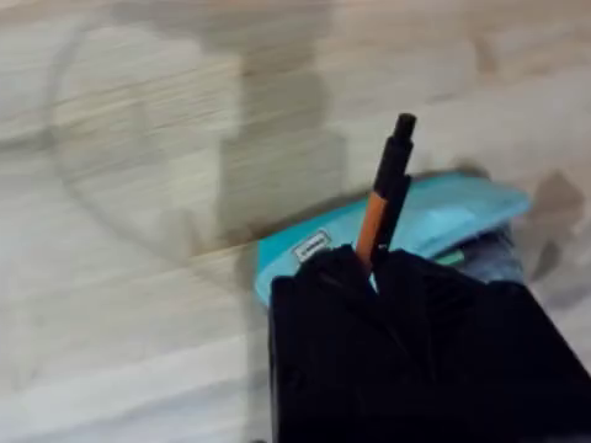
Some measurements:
Q1. How far into the scene is point (52,389), counting from the camera in centimeters?
A1. I'd estimate 41.5 centimeters.

Q2. So how far away from us is point (159,396) in this picture in centimeters?
A2. Around 44.0 centimeters.

Q3. Please compute the straight-line distance between point (24,267) and point (52,389). [centimeters]
A3. Close to 12.6 centimeters.

Q4. Please determine how far apart point (159,396) and point (217,111) are. [centimeters]
A4. Straight line: 28.5 centimeters.

